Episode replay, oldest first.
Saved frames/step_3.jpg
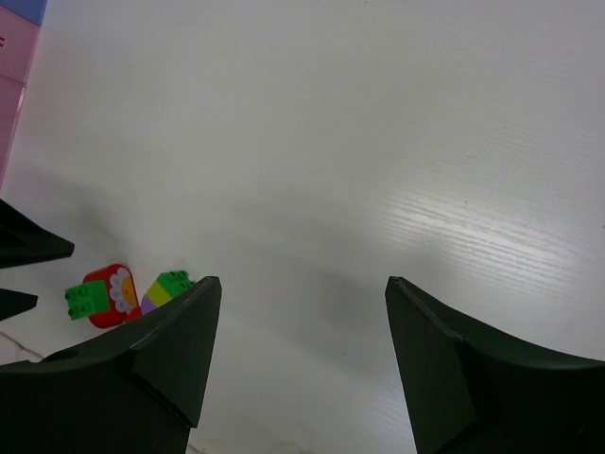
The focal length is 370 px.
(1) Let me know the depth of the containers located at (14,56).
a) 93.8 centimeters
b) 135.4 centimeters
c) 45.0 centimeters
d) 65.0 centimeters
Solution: c
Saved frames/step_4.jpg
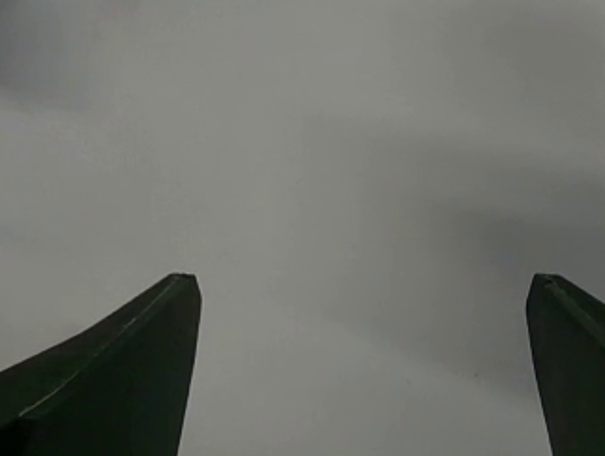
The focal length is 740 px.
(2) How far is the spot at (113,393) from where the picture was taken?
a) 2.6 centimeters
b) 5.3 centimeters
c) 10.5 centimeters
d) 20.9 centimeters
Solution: c
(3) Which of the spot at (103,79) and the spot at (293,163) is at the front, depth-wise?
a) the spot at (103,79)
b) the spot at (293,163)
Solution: b
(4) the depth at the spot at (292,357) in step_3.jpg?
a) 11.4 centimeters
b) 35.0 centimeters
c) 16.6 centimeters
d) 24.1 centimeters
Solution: b
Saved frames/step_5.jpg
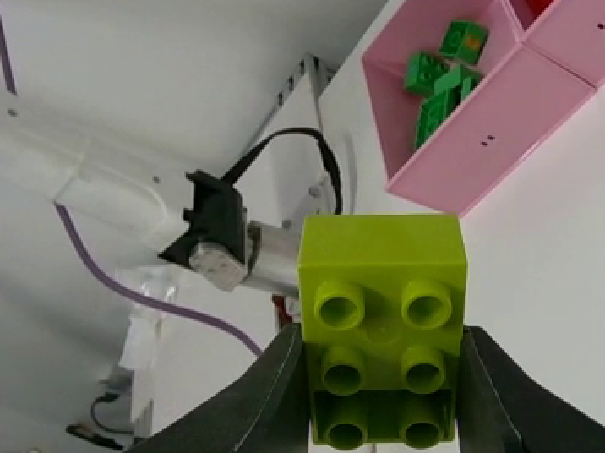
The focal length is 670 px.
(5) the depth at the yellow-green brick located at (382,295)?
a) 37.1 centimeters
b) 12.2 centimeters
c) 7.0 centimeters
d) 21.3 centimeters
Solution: b
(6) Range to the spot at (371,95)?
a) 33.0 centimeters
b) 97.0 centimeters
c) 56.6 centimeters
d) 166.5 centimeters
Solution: c
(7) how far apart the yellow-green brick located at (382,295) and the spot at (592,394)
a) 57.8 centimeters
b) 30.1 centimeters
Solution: b
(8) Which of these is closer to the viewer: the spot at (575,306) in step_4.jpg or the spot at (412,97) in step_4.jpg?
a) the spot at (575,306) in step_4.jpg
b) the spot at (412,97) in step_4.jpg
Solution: a
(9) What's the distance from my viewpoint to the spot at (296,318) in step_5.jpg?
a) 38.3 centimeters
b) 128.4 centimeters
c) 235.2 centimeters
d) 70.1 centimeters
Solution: d
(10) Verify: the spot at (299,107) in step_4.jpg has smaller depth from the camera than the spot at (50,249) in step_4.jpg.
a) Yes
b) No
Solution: a
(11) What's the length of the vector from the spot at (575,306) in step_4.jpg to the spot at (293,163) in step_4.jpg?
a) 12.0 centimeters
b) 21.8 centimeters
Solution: b
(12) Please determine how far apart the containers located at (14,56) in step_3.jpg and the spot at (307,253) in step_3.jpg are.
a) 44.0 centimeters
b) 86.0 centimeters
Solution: a
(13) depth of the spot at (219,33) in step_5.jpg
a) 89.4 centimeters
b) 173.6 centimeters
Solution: a
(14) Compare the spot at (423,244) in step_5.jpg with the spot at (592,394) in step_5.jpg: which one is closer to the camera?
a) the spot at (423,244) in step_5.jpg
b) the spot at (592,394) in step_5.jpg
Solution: a
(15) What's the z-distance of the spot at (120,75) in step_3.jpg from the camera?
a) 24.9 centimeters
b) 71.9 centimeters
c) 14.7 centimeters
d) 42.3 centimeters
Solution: d
